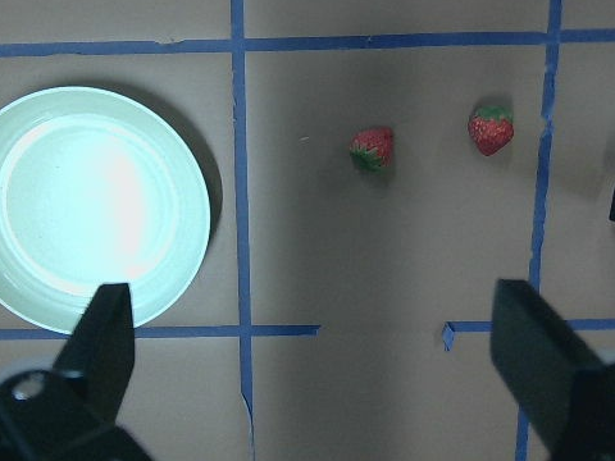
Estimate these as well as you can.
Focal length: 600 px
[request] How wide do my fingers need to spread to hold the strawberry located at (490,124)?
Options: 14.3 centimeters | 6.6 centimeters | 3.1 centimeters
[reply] 3.1 centimeters
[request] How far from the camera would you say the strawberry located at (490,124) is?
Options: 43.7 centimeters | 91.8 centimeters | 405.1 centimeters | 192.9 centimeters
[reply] 43.7 centimeters
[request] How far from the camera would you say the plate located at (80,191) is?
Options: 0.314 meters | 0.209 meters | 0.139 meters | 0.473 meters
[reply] 0.473 meters
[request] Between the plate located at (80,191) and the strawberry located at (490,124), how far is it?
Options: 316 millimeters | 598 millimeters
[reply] 316 millimeters
